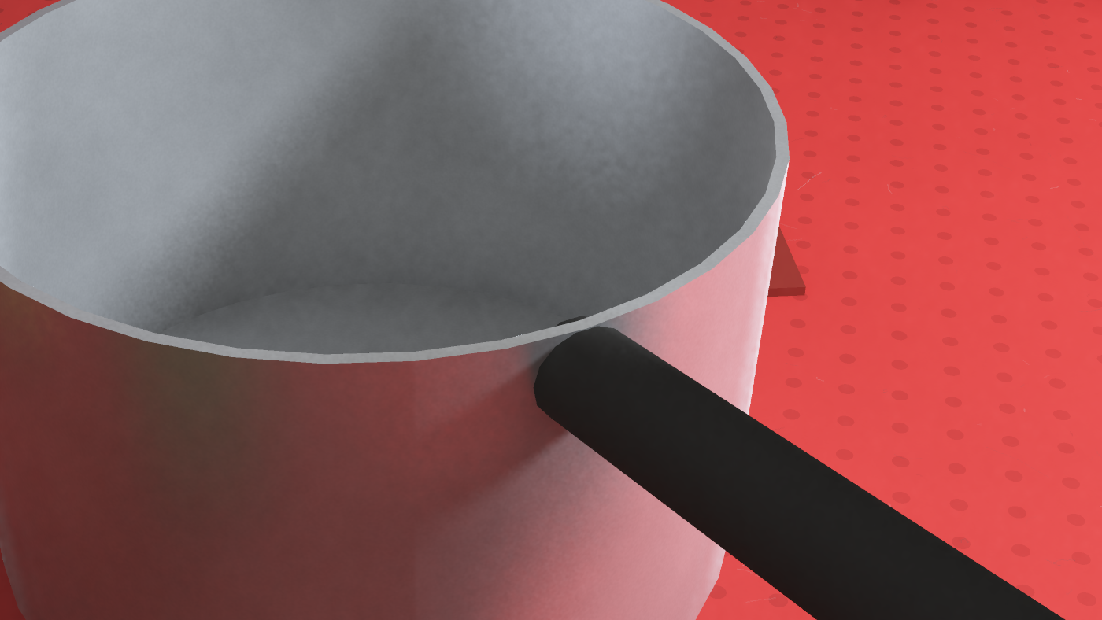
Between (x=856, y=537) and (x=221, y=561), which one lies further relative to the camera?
(x=221, y=561)

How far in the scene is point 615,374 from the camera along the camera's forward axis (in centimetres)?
33.0

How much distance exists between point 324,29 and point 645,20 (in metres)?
0.096

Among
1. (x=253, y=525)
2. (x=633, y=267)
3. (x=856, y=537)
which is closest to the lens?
(x=856, y=537)

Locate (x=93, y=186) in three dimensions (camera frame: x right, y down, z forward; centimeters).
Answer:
(-12.6, -3.4, 48.7)

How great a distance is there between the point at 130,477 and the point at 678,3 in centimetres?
43.9

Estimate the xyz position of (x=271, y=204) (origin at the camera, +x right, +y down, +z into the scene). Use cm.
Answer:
(-8.4, -3.2, 53.1)

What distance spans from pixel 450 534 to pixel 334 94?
194 millimetres

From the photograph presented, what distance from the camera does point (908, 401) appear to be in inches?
20.51

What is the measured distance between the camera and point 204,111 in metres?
0.504

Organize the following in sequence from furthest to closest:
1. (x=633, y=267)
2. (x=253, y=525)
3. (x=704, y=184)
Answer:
(x=633, y=267), (x=704, y=184), (x=253, y=525)

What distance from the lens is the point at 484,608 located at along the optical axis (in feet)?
1.243

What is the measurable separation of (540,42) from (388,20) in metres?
0.045

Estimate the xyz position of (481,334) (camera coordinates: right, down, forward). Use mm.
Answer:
(-21, 7, 534)

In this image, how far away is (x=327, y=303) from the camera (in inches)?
21.45

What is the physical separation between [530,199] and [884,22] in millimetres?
268

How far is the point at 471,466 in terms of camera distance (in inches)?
13.94

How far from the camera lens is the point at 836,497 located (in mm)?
284

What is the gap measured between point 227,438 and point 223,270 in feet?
0.642

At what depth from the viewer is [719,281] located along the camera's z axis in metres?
0.370

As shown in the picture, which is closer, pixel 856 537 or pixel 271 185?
pixel 856 537

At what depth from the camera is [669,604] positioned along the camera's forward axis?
1.382ft
